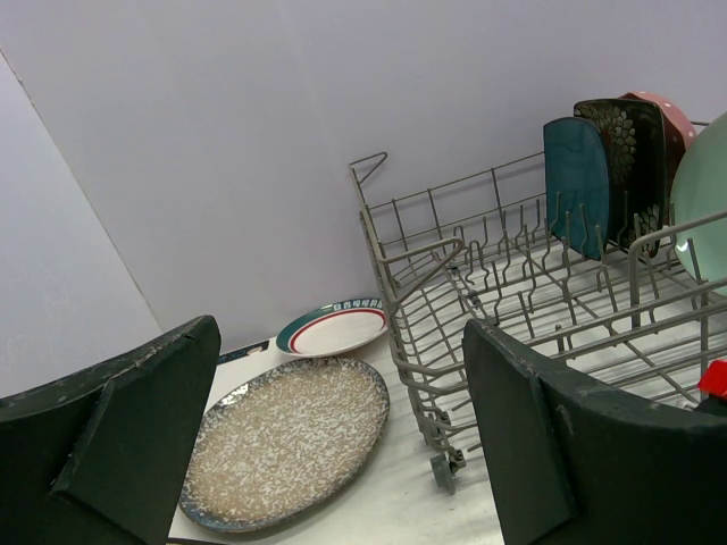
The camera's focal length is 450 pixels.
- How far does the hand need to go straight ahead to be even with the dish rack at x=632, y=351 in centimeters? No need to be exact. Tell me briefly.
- Around 16cm to go.
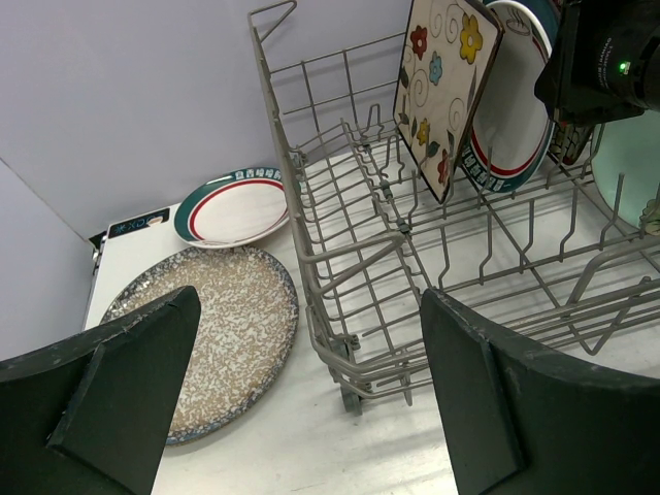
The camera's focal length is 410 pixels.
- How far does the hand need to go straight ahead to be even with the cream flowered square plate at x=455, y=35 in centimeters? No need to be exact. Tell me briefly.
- Around 37cm to go.
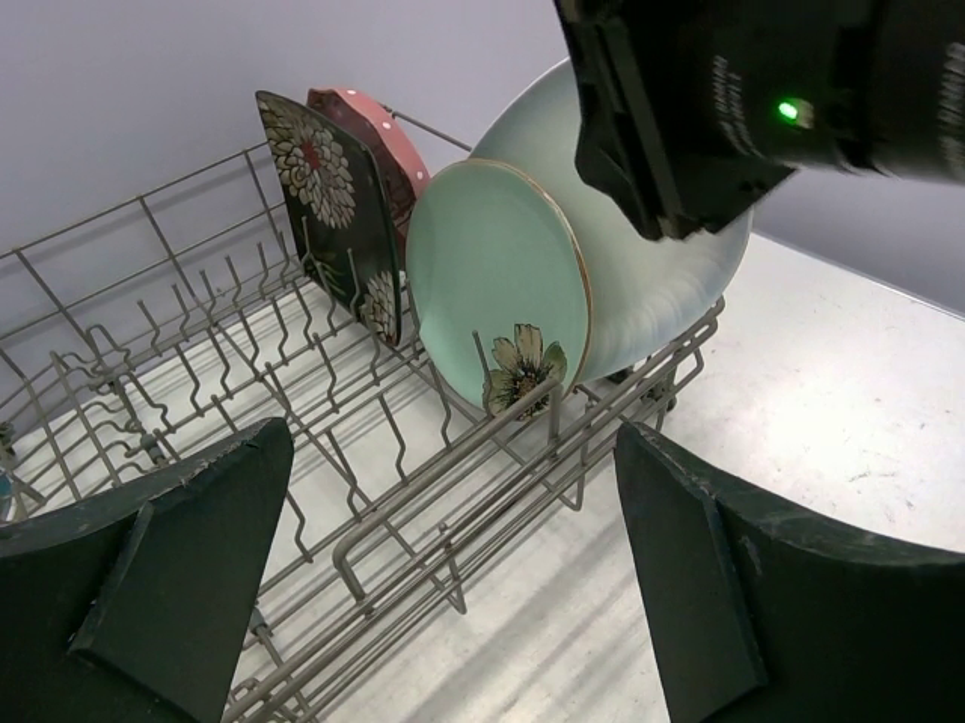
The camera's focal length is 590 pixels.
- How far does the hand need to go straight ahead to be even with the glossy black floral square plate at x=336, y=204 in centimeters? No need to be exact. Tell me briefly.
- Around 36cm to go.
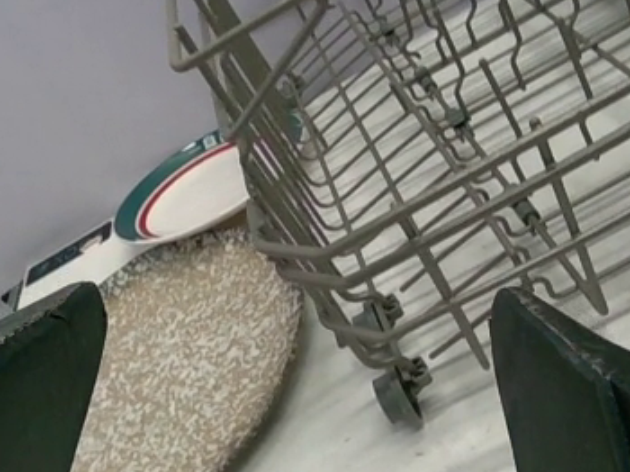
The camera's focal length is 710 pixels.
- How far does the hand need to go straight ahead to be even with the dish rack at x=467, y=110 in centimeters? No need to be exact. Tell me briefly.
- Around 31cm to go.
